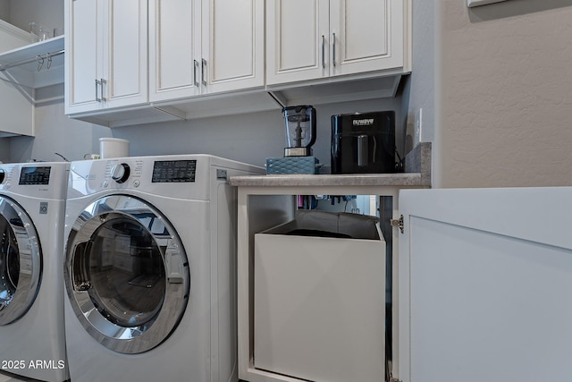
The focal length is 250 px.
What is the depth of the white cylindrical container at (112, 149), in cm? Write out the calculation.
Edge pixels: (99, 148), (129, 148)
Actual size ~ 18.9 cm
Size in pixels = 129 - 99 = 30 px
Depth = focal length * actual size / size in pixels = 250 * 18.9 / 30 = 157.5 cm
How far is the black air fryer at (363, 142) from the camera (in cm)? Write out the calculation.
Edge pixels: (331, 142), (395, 142)
Actual size ~ 27.0 cm
Size in pixels = 395 - 331 = 64 px
Depth = focal length * actual size / size in pixels = 250 * 27.0 / 64 = 105.5 cm
